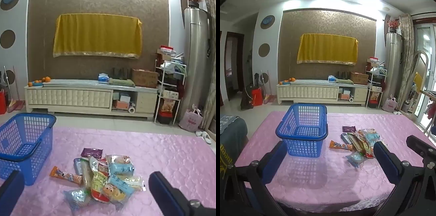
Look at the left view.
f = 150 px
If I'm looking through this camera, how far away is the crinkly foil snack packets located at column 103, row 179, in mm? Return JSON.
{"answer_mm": 353}
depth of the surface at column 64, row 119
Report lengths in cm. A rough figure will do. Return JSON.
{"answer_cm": 163}
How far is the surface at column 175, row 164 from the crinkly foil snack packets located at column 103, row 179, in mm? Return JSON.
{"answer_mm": 294}
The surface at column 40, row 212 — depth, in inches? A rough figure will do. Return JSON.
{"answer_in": 10}
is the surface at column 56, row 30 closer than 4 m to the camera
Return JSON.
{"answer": true}
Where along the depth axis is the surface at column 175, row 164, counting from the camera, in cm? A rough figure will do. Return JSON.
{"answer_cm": 48}
